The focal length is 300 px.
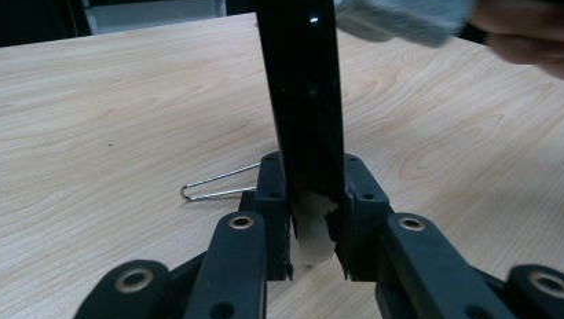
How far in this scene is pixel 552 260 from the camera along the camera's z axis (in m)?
0.179

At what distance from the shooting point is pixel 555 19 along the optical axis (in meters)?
0.146

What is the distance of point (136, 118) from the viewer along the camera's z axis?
27.1cm

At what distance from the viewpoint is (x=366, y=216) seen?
7.3 centimetres

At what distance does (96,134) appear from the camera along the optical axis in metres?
0.250

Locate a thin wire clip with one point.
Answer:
(218, 184)

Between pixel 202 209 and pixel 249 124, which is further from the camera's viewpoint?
pixel 249 124

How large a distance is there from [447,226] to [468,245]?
16 millimetres

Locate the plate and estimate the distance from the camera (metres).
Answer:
(304,98), 0.064 metres

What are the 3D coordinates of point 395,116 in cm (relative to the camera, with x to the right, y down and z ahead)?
(11.4, -4.4, 30.1)

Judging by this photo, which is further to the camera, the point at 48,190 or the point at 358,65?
the point at 358,65

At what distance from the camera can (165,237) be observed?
177 millimetres

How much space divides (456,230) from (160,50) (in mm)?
399

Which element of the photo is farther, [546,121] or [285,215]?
[546,121]

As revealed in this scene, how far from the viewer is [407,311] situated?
0.062 meters

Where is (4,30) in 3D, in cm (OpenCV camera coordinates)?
(-118.1, -54.8, 126.0)

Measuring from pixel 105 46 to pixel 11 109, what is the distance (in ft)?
0.570

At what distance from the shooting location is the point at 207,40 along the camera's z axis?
442mm

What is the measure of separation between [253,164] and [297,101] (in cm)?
17.1
